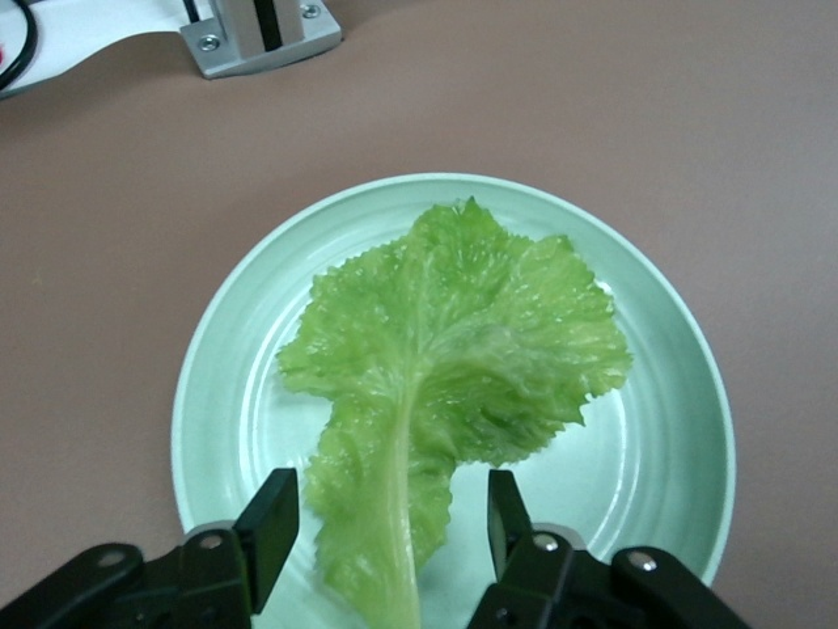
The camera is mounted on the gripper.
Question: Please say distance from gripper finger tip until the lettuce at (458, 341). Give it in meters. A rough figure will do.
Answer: 0.06

